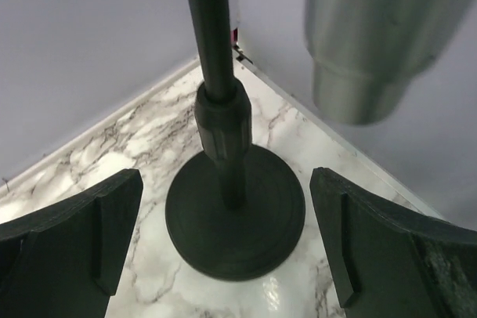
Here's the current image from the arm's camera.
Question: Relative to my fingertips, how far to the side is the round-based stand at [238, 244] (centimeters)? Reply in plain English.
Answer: It comes to 0.7 centimetres right.

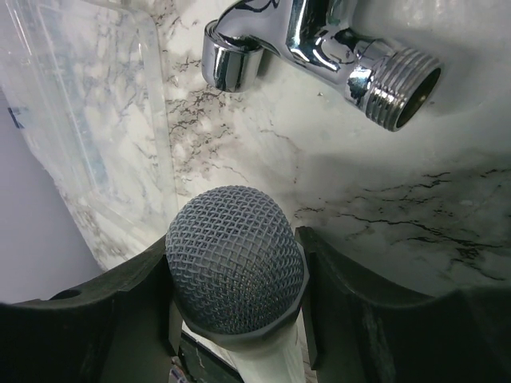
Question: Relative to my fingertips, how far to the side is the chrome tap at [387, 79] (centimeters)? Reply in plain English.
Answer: It comes to 3.7 centimetres right.

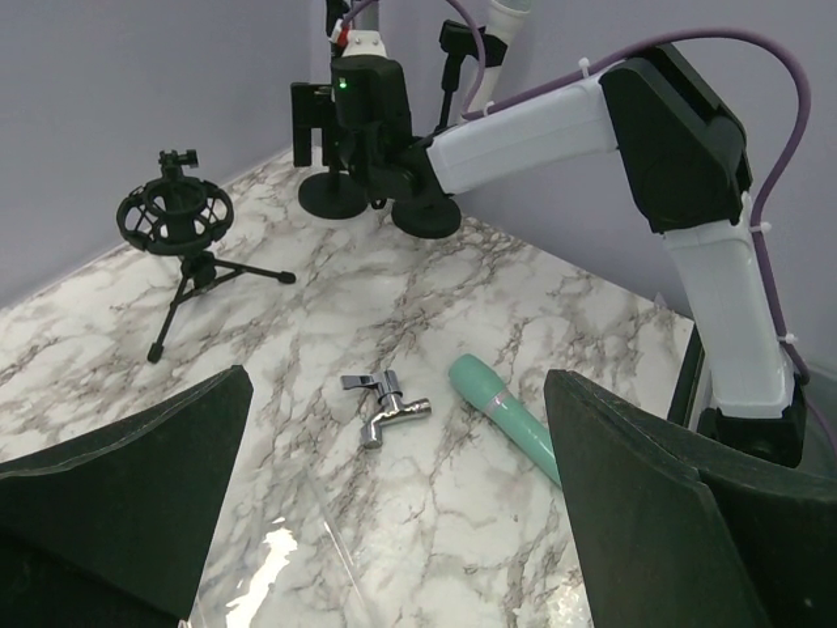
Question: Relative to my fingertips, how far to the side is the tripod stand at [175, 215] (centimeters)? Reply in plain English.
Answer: It comes to 20.5 centimetres left.

